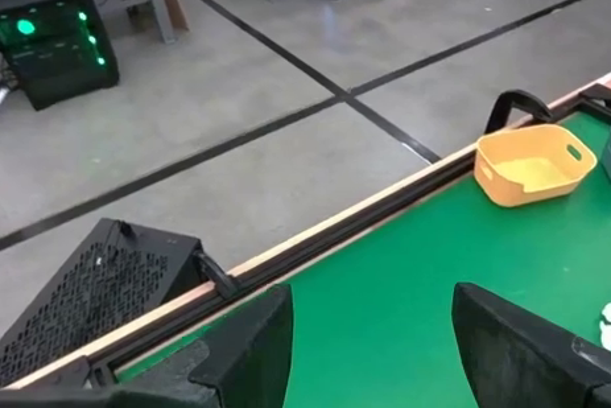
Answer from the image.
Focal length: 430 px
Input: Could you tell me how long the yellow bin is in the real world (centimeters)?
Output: Approximately 17.3 centimeters.
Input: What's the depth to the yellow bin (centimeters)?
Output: Somewhere near 67.4 centimeters.
